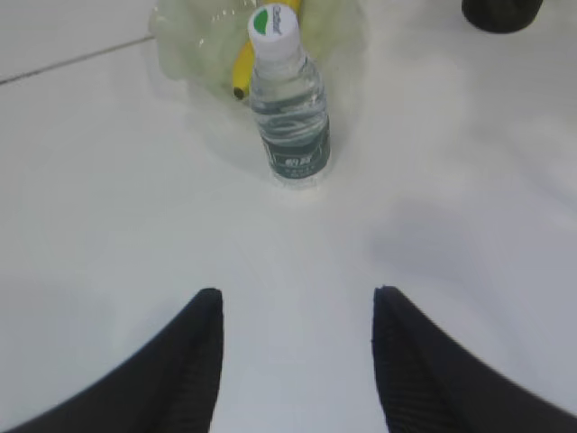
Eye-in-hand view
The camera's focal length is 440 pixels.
**Question:** What's the distance to the bottle at (287, 99) from the camera position?
**Answer:** 317 mm.

**Question:** Tell me how to nudge the arm so it's aiming right at the bottle at (287, 99).
**Answer:** Left by 5 mm, then up by 27 mm.

